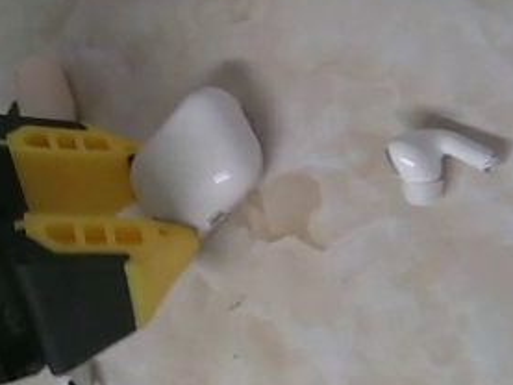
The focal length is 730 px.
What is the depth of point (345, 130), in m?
0.246
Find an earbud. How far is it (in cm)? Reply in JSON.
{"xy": [417, 154], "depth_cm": 21.1}
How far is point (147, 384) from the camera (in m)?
0.327
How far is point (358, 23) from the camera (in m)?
0.242
